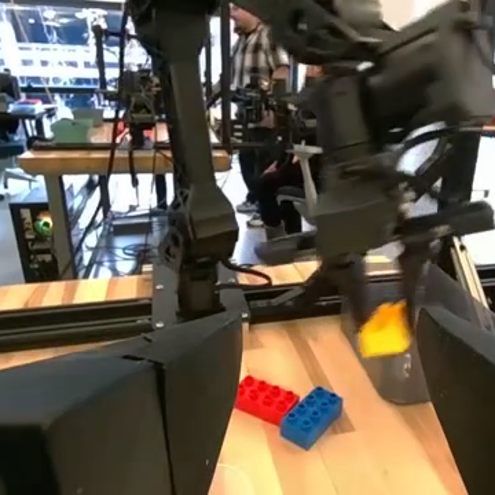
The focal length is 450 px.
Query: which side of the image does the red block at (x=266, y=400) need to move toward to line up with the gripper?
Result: right
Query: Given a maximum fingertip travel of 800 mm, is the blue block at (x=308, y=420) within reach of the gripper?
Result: Yes
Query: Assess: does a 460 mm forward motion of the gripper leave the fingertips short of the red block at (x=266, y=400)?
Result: No
